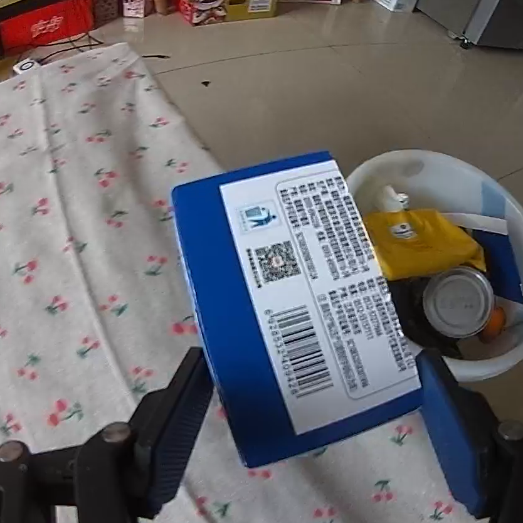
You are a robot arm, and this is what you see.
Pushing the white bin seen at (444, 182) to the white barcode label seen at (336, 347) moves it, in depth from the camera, closer
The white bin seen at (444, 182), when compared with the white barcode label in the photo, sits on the right.
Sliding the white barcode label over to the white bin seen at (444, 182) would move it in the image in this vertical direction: up.
